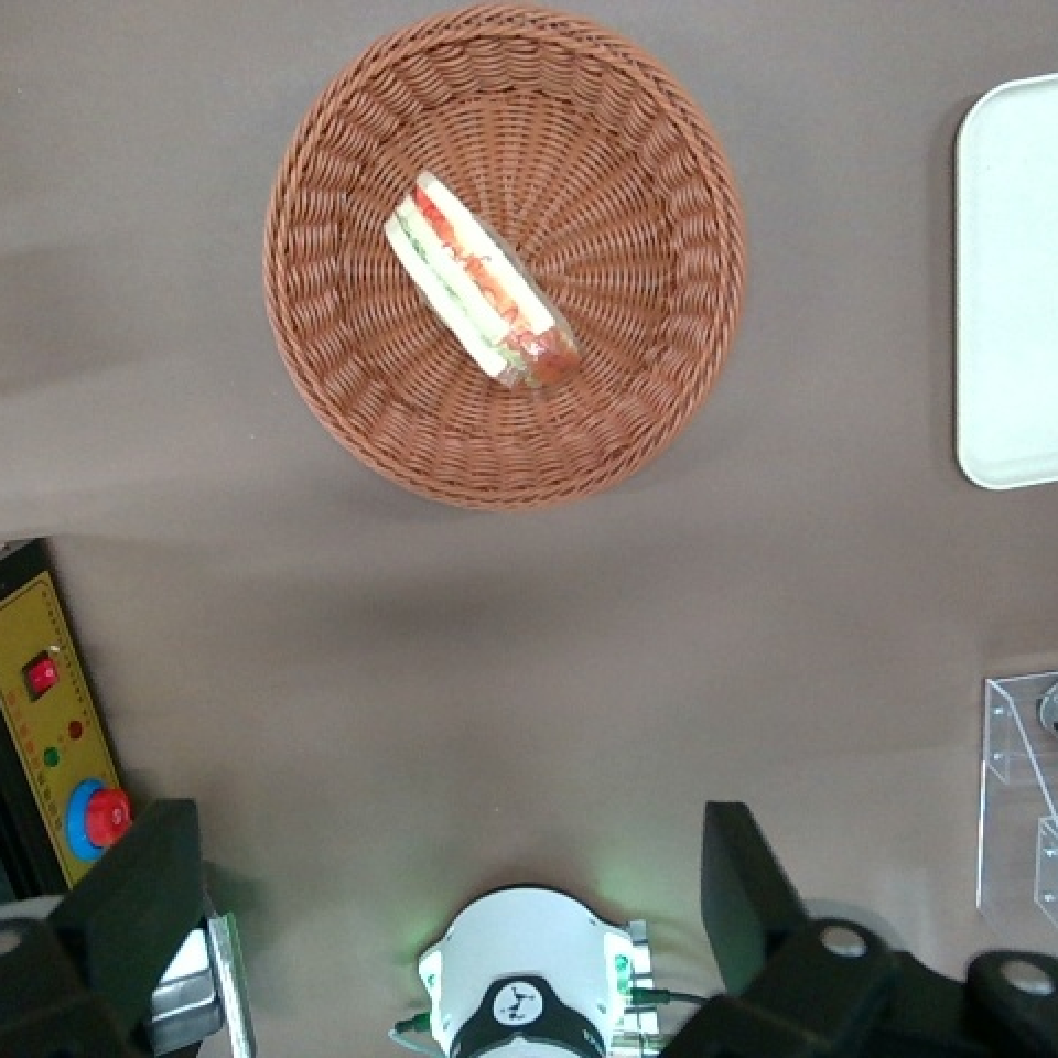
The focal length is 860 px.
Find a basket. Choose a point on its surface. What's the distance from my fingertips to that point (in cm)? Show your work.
Where the fingertips would meet: at (458, 814), depth: about 16.3 cm
Basket: at (556, 126), depth: about 52.7 cm
Ahead = object depth - fingertip depth = 52.7 - 16.3 = 36.4 cm
Right of the fingertips: about 3.4 cm
Down from the fingertips: about -30.9 cm
Distance = sqrt(ahead^2 + right^2 + down^2) = sqrt(36.4^2 + 3.4^2 + (-30.9)^2) = 47.9 cm
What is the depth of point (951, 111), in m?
0.538
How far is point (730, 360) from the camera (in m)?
0.589
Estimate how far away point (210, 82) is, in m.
0.532
